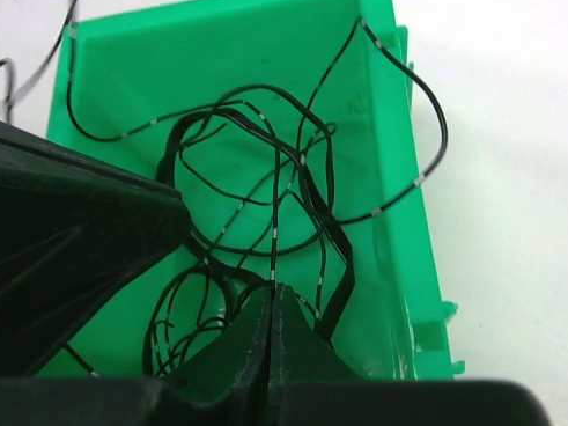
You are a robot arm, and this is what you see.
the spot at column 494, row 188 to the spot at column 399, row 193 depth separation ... 0.076 meters
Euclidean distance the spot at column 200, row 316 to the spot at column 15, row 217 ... 0.122 meters
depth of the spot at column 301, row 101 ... 0.196 meters
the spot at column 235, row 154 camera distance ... 0.222 meters
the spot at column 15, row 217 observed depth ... 0.083 meters
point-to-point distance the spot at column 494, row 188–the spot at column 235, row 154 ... 0.118 meters
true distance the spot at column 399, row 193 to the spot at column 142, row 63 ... 0.114 meters
